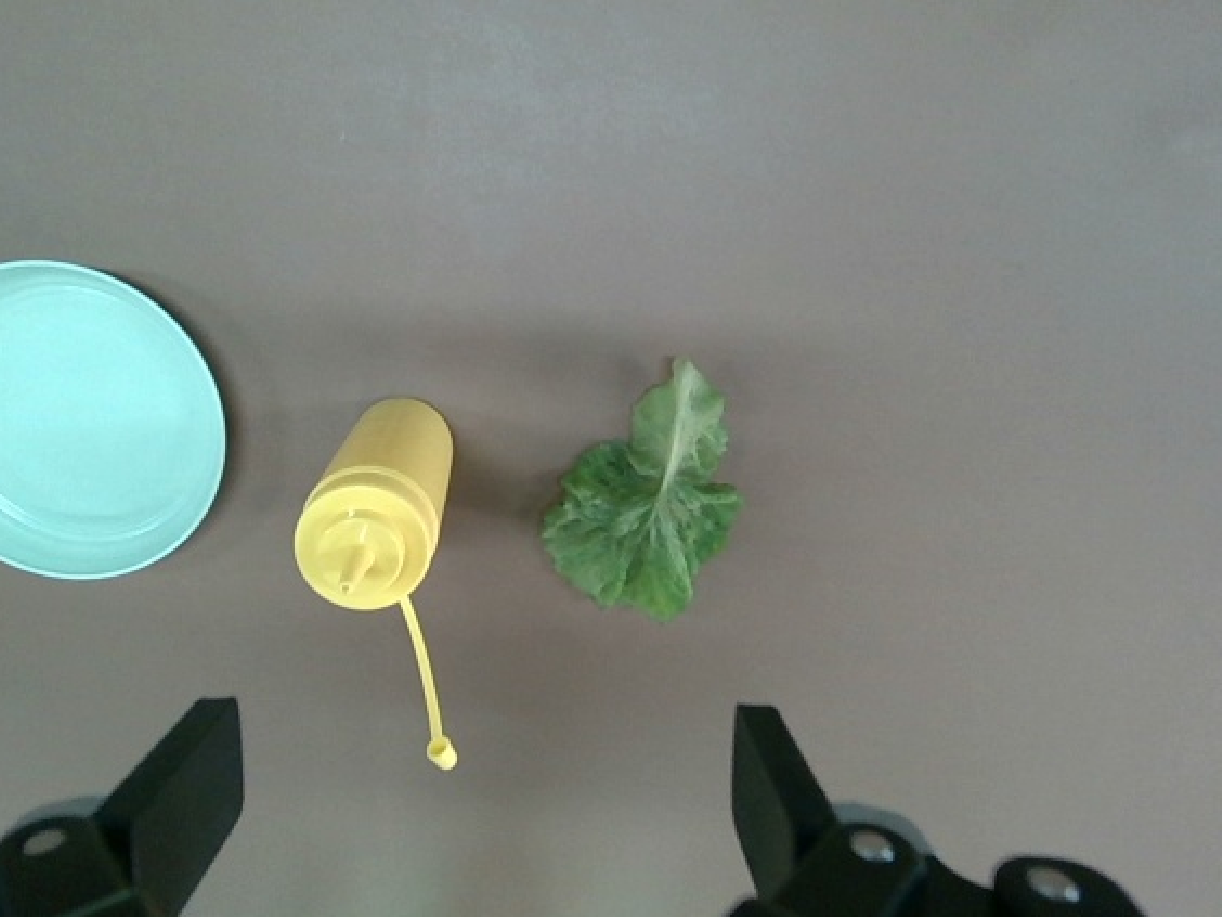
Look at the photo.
To keep the mint green plate at (x=57, y=408) in the shot while discarding one half, right or left, which half goes? Answer in JSON.

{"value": "right"}

If this photo were printed and then turned round through a half circle, which side would the yellow squeeze bottle at (x=369, y=521) be on, right or left? Answer in JSON.

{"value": "right"}

Put a dot at the midpoint of the leaf at (x=640, y=517) and the yellow squeeze bottle at (x=369, y=521): is the leaf at (x=640, y=517) to the dot's right or left? Answer in JSON.

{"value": "right"}

